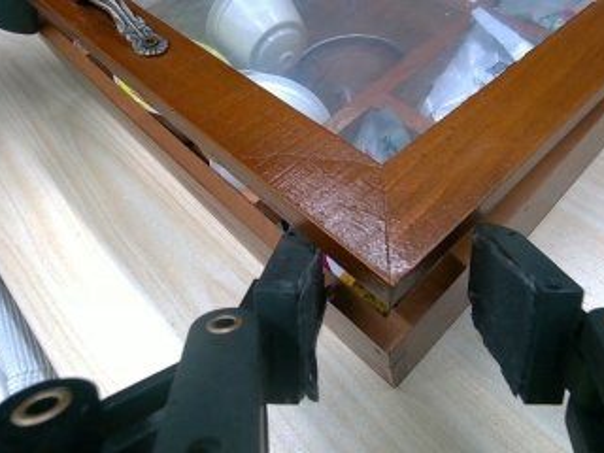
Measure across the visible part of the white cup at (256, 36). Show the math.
Actual size ≈ 5.1 cm
Opposite edges: (208, 36), (306, 36)
Apparent size = 306 − 208 = 98 px
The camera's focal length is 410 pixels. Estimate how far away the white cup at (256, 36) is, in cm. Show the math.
Depth = focal length × actual size / apparent size = 410 × 5.1 / 98 = 21.3 cm
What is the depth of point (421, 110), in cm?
14.5
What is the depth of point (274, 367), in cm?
7.3
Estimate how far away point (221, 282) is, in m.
0.174
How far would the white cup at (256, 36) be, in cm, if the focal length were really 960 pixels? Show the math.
Depth = focal length × actual size / apparent size = 960 × 5.1 / 98 = 50.0 cm
